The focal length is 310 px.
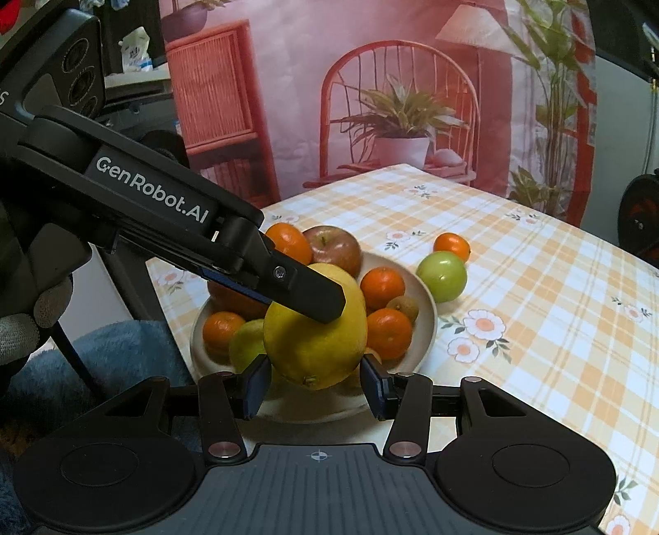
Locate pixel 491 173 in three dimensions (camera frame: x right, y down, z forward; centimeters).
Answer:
(48.4, -31.7, 70.5)

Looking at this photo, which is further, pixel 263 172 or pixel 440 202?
pixel 263 172

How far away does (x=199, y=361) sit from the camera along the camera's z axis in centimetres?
21.1

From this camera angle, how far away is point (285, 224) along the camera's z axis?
24.1cm

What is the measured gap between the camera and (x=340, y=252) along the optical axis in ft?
0.846

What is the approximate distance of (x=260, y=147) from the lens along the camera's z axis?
2.164 feet

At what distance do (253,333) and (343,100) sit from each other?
0.622 metres

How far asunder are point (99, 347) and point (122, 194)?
271 mm

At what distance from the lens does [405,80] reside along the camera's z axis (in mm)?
570

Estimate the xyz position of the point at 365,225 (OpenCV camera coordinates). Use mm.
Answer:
(68, -85, 409)

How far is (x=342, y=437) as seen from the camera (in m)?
0.176

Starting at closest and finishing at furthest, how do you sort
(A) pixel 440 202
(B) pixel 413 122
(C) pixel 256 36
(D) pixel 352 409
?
(D) pixel 352 409
(A) pixel 440 202
(C) pixel 256 36
(B) pixel 413 122

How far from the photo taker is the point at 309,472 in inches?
1.97

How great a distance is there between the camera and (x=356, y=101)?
23.86 inches

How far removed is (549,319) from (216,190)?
29.1 cm

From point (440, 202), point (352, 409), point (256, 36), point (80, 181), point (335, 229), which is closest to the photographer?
point (80, 181)

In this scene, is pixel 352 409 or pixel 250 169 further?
pixel 250 169

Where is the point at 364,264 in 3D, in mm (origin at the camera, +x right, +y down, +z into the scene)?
(47, -23, 294)

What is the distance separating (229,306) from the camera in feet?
0.800

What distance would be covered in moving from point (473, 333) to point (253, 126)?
0.634 meters

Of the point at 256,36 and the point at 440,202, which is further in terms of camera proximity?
the point at 256,36

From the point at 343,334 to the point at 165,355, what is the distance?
0.204m

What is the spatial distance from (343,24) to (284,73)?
18.1 cm
